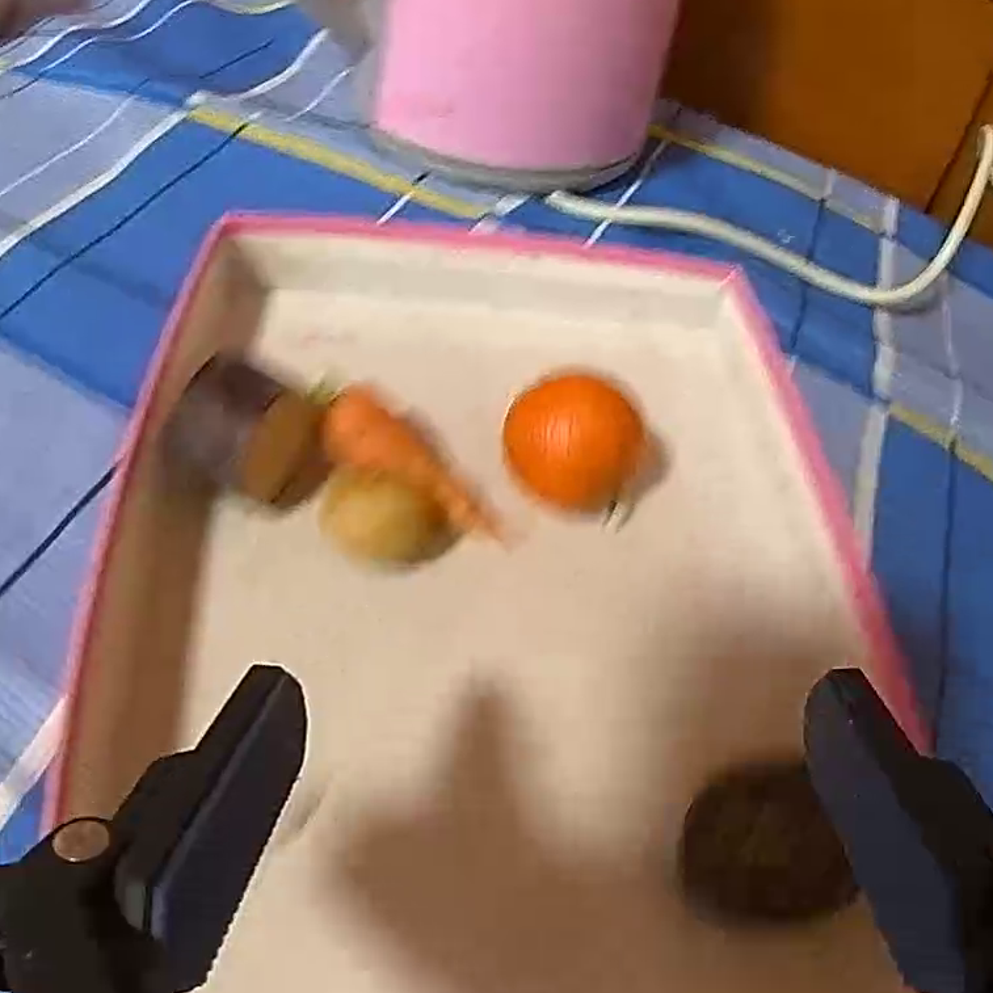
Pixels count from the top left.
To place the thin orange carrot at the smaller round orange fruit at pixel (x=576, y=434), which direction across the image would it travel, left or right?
Right.
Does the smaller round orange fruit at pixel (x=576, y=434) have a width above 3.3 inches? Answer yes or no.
No.
